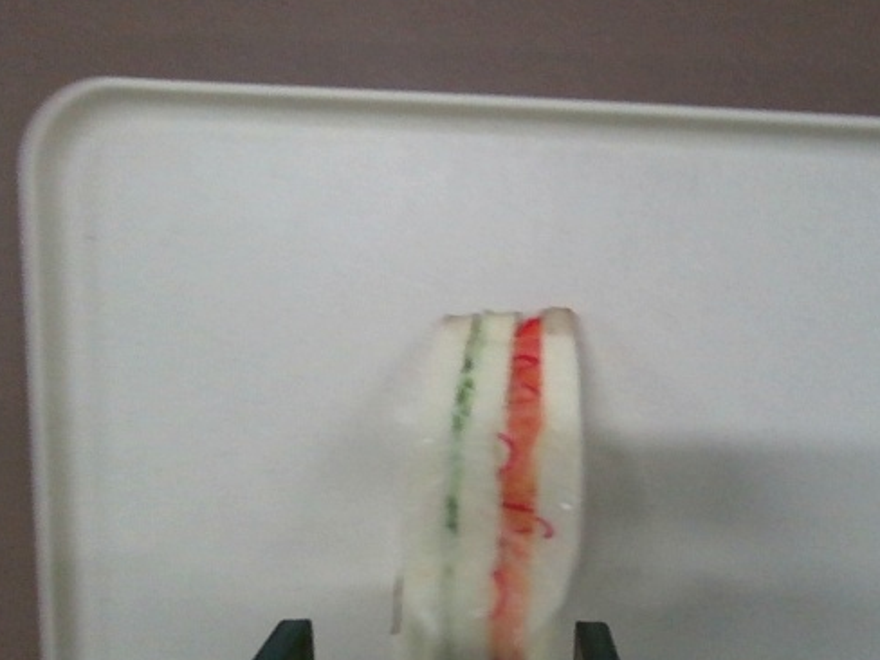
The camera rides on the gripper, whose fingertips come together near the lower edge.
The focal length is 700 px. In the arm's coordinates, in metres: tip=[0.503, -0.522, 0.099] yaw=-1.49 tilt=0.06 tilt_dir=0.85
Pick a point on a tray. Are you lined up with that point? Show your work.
Tray: at (821, 300)
Spot straight below the gripper: (460, 593)
Gap right in the picture ≈ 0.124 m
Gap up in the picture ≈ 0.084 m
Picture right, in the arm's axes = (cos(yaw), sin(yaw)) = (cos(-1.49), sin(-1.49)) = (0.081, -0.997)
Picture up, in the arm's axes = (-sin(yaw), cos(yaw)) = (0.997, 0.081)
Move = gap right · picture right + gap up · picture up = 0.124 · (0.081, -0.997) + 0.084 · (0.997, 0.081) = (0.094, -0.117) m
Target = tip + move = (0.503, -0.522) + (0.094, -0.117) = (0.597, -0.639) m
Length of the move = √(0.094² + (-0.117)²) = 0.150 m
Lined up (within 0.02 m)? 0.150 ≥ 0.02, so no
